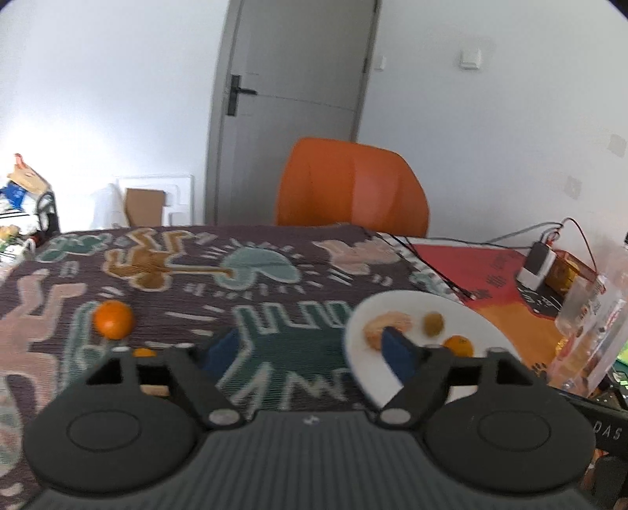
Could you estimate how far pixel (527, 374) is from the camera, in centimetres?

6.9 centimetres

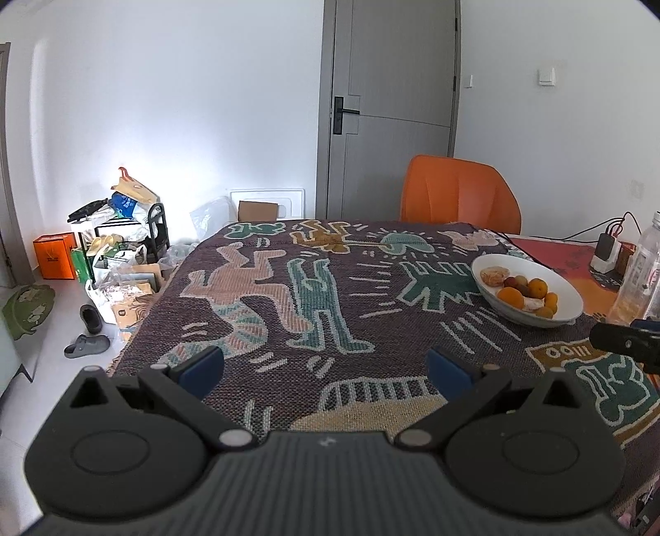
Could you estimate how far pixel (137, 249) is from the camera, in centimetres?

152.1 centimetres

